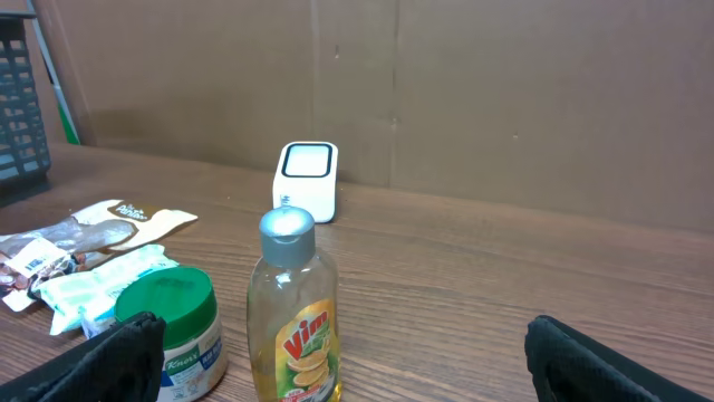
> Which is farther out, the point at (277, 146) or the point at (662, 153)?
point at (277, 146)
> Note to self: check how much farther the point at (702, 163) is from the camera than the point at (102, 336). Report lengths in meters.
0.408
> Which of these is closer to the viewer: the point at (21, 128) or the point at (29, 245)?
point at (29, 245)
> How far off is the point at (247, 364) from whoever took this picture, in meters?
0.306
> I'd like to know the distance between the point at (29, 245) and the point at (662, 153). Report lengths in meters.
0.803
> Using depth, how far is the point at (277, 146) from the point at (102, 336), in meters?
0.653
